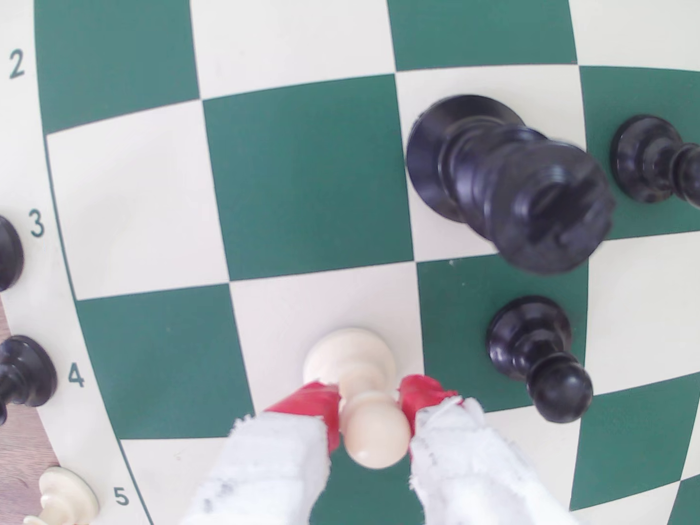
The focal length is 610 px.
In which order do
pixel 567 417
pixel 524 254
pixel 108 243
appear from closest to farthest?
1. pixel 524 254
2. pixel 567 417
3. pixel 108 243

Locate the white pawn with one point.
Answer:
(366, 398)

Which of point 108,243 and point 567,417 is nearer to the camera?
point 567,417

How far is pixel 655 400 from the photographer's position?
5.11 inches

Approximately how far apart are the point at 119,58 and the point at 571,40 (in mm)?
92

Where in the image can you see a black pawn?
[536,358]

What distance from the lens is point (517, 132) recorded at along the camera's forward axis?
3.22 inches

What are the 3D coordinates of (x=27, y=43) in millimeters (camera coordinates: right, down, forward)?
(-71, -49, 106)

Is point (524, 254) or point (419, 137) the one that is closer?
point (524, 254)

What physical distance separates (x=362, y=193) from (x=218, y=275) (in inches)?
1.34

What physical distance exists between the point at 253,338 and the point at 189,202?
3.2 cm

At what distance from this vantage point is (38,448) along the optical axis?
13.7 cm

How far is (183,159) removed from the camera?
11.5cm

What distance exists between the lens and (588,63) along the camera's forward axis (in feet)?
0.354

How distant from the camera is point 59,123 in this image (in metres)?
0.111

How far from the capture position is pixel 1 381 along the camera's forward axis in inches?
4.48

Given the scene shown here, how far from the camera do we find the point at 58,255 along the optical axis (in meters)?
0.120

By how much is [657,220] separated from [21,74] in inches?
5.71

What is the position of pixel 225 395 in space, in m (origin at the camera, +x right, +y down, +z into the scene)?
(-0.028, 0.030, 0.129)
